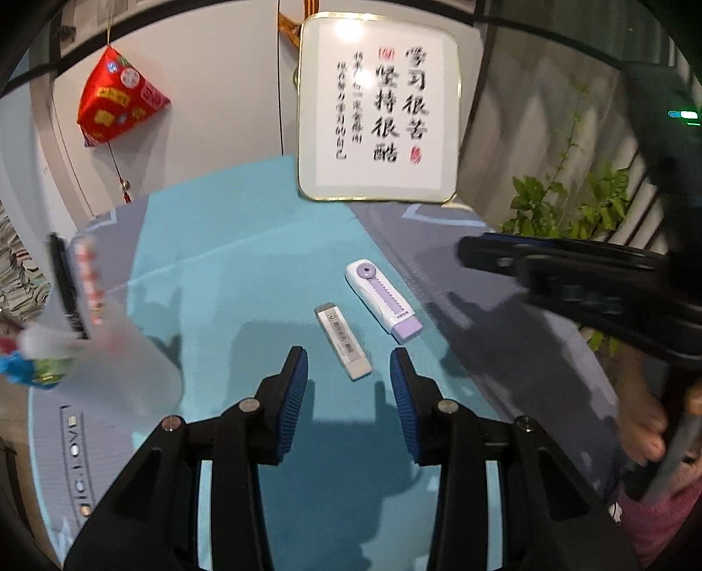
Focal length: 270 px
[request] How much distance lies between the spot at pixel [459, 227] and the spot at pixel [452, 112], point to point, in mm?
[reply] Around 145 mm.
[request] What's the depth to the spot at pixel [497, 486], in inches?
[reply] Maybe 4.8 in.
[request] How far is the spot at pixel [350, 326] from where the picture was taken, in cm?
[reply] Maybe 19.9 cm.
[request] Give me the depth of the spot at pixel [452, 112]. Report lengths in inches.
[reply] 10.2 in.
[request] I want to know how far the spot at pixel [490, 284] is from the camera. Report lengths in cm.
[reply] I'd estimate 23.6 cm.
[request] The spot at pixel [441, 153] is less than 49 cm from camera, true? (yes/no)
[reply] yes
